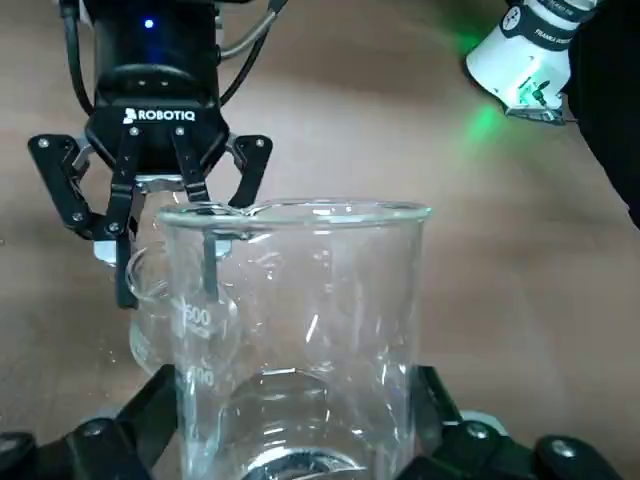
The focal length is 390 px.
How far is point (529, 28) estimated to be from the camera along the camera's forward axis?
0.661m

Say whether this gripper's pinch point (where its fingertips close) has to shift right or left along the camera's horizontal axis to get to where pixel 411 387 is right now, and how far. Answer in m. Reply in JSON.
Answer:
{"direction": "right", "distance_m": 0.041}

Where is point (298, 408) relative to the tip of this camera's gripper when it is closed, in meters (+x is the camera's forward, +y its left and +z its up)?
(0.008, 0.002, -0.018)

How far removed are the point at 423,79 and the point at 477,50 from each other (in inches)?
5.78

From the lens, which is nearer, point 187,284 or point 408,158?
point 187,284

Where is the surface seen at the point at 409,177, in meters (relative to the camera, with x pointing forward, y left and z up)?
(0.576, -0.130, 0.101)

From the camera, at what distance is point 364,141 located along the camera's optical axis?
58.4 centimetres

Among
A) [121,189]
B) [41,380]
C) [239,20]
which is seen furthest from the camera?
[239,20]

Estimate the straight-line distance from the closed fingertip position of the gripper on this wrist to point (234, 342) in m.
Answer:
0.029

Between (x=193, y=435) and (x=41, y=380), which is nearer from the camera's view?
(x=193, y=435)

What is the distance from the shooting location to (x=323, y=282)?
177mm

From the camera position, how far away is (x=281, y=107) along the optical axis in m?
0.565

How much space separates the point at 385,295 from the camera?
200mm

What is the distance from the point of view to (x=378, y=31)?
2.461 feet

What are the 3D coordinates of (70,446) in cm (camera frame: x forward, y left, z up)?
(9.2, 6.0, -4.8)

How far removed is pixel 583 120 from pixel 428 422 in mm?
925

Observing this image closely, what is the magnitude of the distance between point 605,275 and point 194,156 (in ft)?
2.152

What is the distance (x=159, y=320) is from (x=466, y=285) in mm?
378

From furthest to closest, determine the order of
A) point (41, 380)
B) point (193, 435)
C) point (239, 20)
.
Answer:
point (239, 20), point (41, 380), point (193, 435)

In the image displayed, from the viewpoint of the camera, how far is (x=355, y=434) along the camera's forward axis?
0.567 ft

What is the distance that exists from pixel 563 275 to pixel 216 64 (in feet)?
1.854

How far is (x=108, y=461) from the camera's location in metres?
0.079

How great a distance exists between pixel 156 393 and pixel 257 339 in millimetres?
53

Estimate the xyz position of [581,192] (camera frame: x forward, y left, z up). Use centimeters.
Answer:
(70.2, -47.4, 9.7)

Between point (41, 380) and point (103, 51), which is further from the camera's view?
point (41, 380)

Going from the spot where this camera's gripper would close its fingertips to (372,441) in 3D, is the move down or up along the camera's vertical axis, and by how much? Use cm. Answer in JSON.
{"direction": "down", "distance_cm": 4.0}

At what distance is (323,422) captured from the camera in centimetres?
16.7
